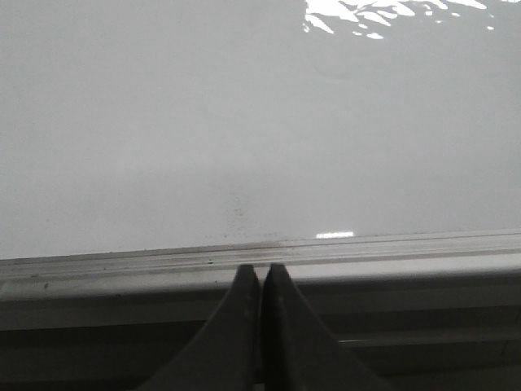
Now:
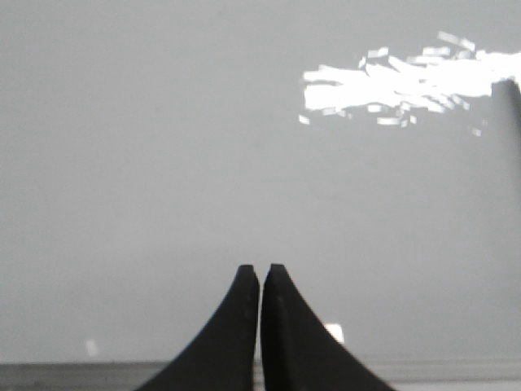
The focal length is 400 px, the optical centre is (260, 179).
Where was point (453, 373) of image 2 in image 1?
[470, 247]
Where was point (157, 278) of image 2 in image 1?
[149, 167]
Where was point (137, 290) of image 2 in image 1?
[129, 180]
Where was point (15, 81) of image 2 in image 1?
out of view
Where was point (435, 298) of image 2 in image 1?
[454, 172]
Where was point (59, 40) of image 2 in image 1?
out of view
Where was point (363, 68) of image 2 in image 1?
out of view
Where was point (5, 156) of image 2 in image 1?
out of view
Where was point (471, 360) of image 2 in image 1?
[491, 233]
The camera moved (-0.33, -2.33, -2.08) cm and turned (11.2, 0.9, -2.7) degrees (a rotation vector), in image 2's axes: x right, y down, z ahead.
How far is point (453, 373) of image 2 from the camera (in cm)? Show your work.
Same point in image 1: (470, 247)
Lens distortion: small
With the camera's turn undone = (470, 247) rotated by (-11.2, -0.9, 2.7) degrees = (468, 341)
Parallax in y = 341 - 373 = -32 px
Pixels from centre = 341 - 179 = 162 px
Depth = (focal length * move down - pixels from centre * move ahead) / parallax = (400 * (-2.33) - 162 * (-2.08)) / (-32) = (-932 - (-336.96)) / (-32) = -595.04 / (-32) = 18.6 cm
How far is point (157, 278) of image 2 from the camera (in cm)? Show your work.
Same point in image 1: (149, 167)
Lens distortion: small
With the camera's turn undone = (149, 167) rotated by (-11.2, -0.9, 2.7) degrees = (140, 240)
Parallax in y = 240 - 278 = -38 px
Pixels from centre = 240 - 179 = 61 px
Depth = (focal length * move down - pixels from centre * move ahead) / parallax = (400 * (-2.33) - 61 * (-2.08)) / (-38) = (-932 - (-126.88)) / (-38) = -805.12 / (-38) = 21.2 cm
